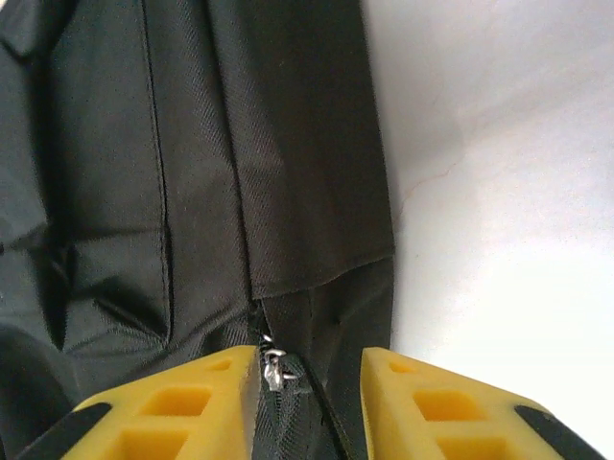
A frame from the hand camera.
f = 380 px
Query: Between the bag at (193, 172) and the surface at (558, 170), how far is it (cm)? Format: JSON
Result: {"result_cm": 14.1}
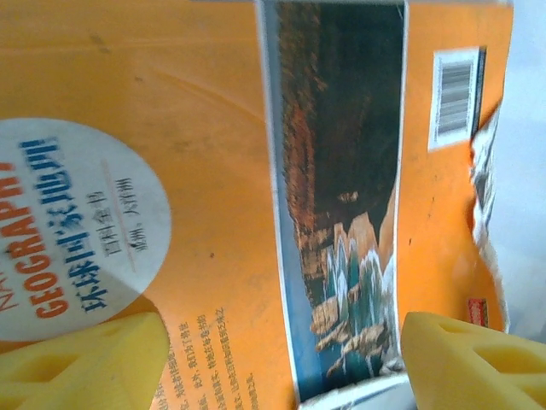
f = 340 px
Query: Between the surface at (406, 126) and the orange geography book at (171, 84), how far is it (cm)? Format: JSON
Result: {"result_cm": 7.9}
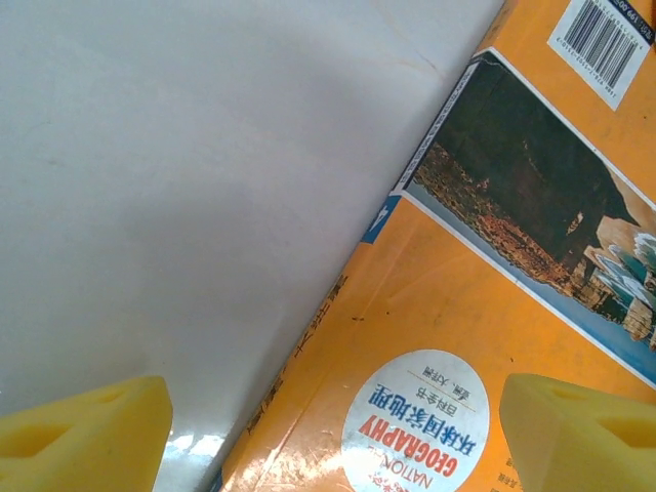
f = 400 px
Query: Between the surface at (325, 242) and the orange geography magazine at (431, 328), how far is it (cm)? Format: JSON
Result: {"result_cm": 3.9}
